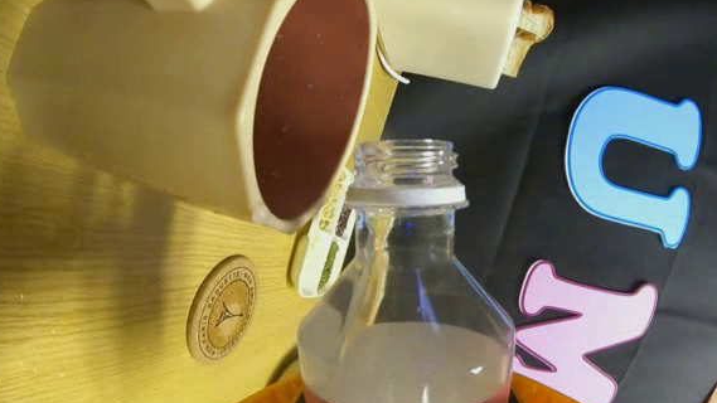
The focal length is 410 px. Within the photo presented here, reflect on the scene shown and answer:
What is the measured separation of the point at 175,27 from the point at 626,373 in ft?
2.99

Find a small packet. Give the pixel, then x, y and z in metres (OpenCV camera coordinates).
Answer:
(324, 241), at (-0.034, 0.044, 0.403)

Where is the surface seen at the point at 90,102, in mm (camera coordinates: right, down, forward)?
(-64, -26, 79)

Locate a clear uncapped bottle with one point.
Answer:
[407, 336]

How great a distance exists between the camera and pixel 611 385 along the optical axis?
63.5 cm

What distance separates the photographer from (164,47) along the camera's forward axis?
0.07 metres

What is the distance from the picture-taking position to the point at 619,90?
70.2 cm

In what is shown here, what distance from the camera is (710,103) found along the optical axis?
660 millimetres

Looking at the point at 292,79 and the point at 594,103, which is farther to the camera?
the point at 594,103

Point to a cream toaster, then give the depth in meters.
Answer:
(445,5), 0.364 meters

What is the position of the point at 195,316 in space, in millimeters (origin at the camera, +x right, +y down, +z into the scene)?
(-99, 78, 226)

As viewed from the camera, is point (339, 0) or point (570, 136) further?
point (570, 136)

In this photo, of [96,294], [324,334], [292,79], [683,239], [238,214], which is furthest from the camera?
[683,239]

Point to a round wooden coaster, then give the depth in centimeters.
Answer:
(221,306), 25.2 centimeters

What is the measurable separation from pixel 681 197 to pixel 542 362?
1.571 ft

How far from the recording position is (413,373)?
0.09 metres

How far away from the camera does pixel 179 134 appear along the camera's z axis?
0.07 m

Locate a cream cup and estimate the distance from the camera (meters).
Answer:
(190, 85), 0.068 meters

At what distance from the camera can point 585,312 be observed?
663mm

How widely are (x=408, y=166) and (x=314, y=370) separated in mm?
67

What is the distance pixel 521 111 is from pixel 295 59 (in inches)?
27.57

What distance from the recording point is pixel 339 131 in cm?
13.1
